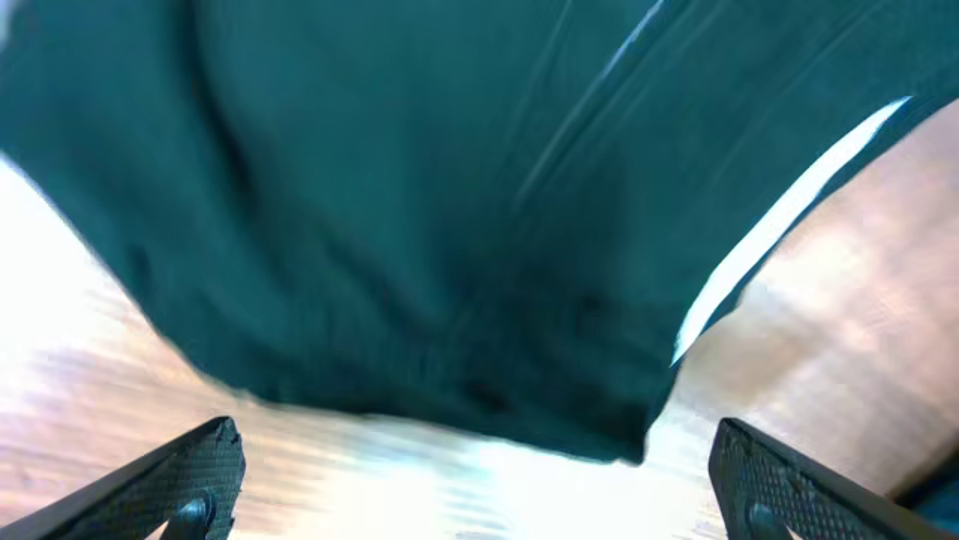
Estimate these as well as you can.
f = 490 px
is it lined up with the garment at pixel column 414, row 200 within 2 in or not Yep.
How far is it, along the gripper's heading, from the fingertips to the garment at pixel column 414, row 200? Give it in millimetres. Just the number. 103
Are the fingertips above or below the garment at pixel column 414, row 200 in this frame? Below.
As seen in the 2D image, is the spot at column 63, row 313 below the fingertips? Nope.
